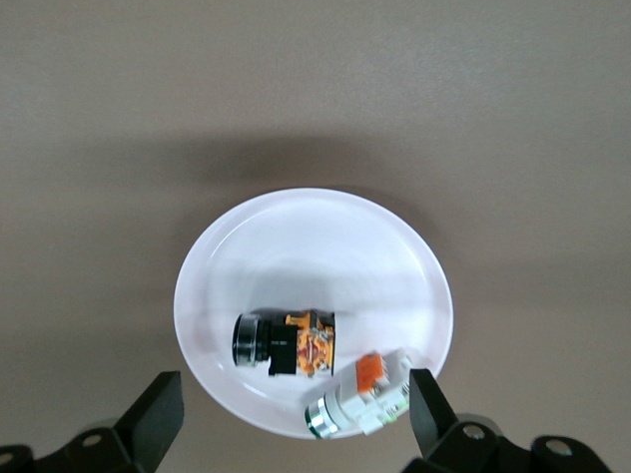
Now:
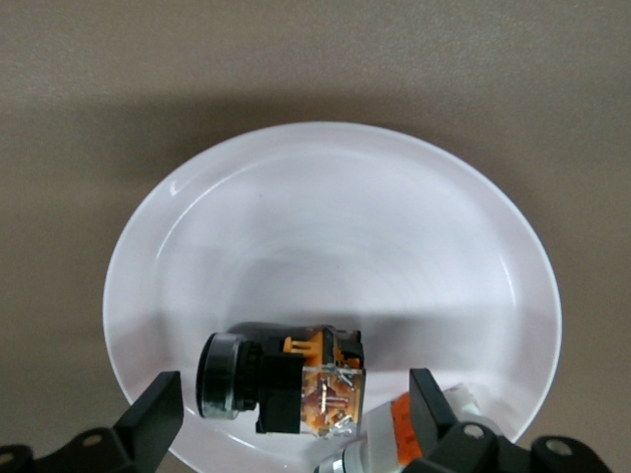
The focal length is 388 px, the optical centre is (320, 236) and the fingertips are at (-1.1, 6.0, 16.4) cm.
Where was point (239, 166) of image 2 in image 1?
[260, 210]
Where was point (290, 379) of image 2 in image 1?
[290, 341]
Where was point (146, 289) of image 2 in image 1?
[199, 285]
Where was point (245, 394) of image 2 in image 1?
[262, 350]
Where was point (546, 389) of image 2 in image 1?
[448, 347]
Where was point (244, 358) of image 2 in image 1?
[261, 328]
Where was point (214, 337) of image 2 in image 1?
[242, 316]
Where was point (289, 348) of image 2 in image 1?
[289, 322]
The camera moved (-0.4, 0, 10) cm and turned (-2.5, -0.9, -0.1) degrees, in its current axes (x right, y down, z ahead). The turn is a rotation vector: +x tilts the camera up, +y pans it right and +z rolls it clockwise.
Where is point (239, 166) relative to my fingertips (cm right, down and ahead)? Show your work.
In image 1: (260, 210)
Lens distortion: small
Corrected for the turn = (260, 210) rotated by (2.5, 0.9, 0.1) degrees = (266, 193)
Parallax in x = 266 − 239 = 27 px
Pixels from centre = 266 − 320 = -54 px
Depth = (focal length × move right − pixels from centre × move ahead) ÷ parallax = (388 × (-0.4) − (-54) × 10) ÷ 27 = (-155.2 − (-540)) ÷ 27 = 384.8 ÷ 27 = 14.3 cm
Right of the camera = (x − centre x) × depth ÷ focal length = (239 − 320) × 14.3 ÷ 388 = -3.0 cm
Down from the camera = (y − centre y) × depth ÷ focal length = (166 − 236) × 14.3 ÷ 388 = -2.6 cm
Offset = (right, down, depth) − fingertips = (-3.0, -2.6, 14.3) − (-1.1, 6.0, 16.4) = (-1.9, -8.6, -2.1) cm
If I closed now, would that point be between the fingertips? no
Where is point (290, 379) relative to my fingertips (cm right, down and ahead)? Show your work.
In image 1: (290, 341)
Lens distortion: small
Corrected for the turn = (290, 341) rotated by (2.5, 0.9, 0.1) degrees = (296, 323)
Parallax in y = 323 − 379 = -56 px
Pixels from centre = 323 − 236 = 87 px
Depth = (focal length × move down − pixels from centre × move ahead) ÷ parallax = (388 × 0 − 87 × 10) ÷ (-56) = (0 − 870) ÷ (-56) = -870 ÷ (-56) = 15.5 cm
Right of the camera = (x − centre x) × depth ÷ focal length = (290 − 320) × 15.5 ÷ 388 = -1.2 cm
Down from the camera = (y − centre y) × depth ÷ focal length = (379 − 236) × 15.5 ÷ 388 = 5.7 cm
Offset = (right, down, depth) − fingertips = (-1.2, 5.7, 15.5) − (-1.1, 6.0, 16.4) = (-0.1, -0.3, -0.9) cm
If I closed now, would that point be between the fingertips? yes
